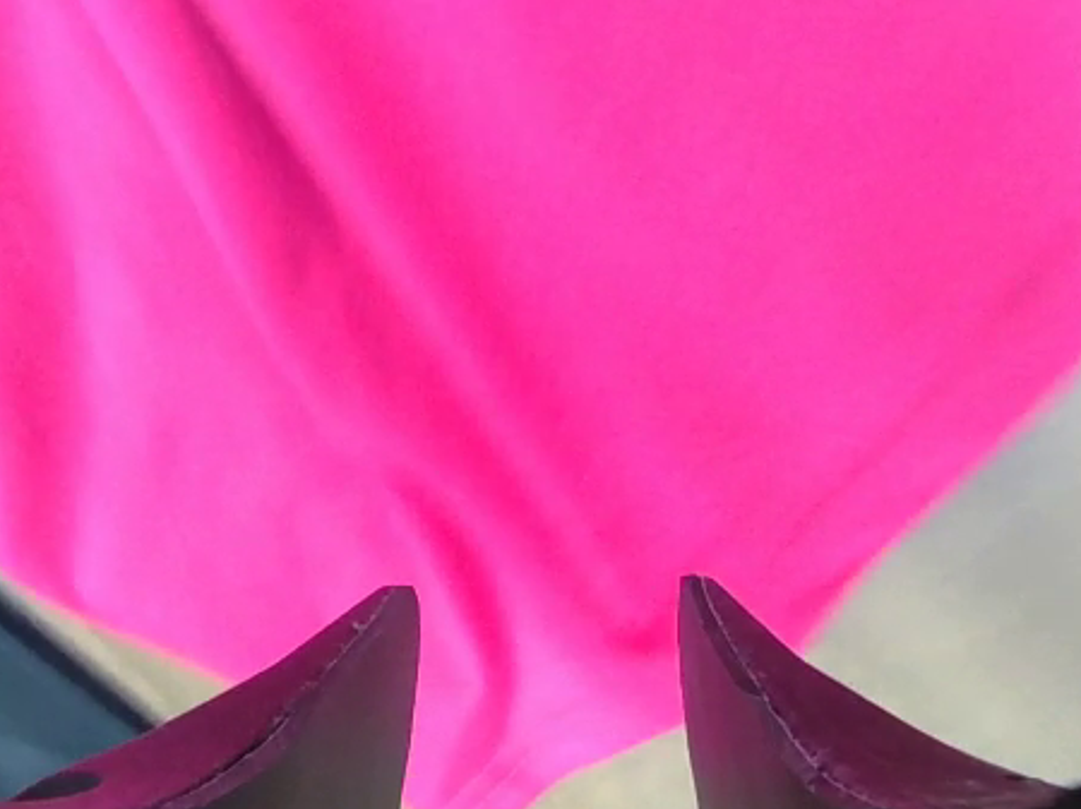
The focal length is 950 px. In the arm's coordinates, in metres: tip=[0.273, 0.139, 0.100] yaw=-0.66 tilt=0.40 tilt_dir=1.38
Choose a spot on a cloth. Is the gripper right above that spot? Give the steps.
Cloth: pixel (534, 255)
Spot straight below the gripper: (615, 406)
Offset right in the image ≈ -0.016 m
Offset up in the image ≈ 0.033 m
Image right, in the arm's axes = (cos(yaw), sin(yaw)) = (cos(-0.66), sin(-0.66)) = (0.790, -0.613)
Image up, in the arm's axes = (-sin(yaw), cos(yaw)) = (0.613, 0.790)
Move = offset right × image right + offset up × image up = -0.016 × (0.790, -0.613) + 0.033 × (0.613, 0.790) = (0.008, 0.036) m
Goal = tip + move = (0.273, 0.139) + (0.008, 0.036) = (0.281, 0.175) m
Length of the move = √(0.008² + 0.036²) = 0.037 m
Lined up (within 0.02 m)? 0.037 ≥ 0.02, so no
